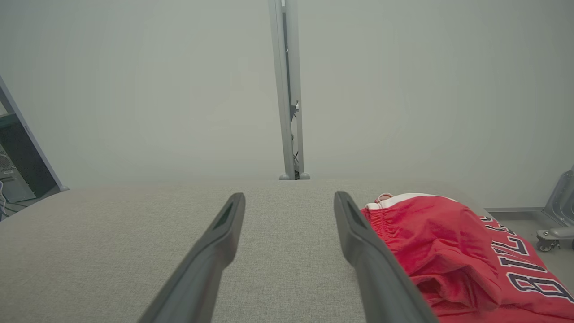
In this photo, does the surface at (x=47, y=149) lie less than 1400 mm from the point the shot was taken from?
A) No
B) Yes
B) Yes
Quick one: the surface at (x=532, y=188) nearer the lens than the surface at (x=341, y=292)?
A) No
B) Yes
A) No
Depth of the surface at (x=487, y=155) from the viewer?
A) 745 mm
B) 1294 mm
A) 745 mm
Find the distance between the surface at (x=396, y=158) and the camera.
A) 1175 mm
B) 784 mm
B) 784 mm
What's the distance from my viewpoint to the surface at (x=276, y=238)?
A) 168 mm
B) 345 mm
B) 345 mm
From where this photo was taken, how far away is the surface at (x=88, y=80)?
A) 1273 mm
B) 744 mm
B) 744 mm
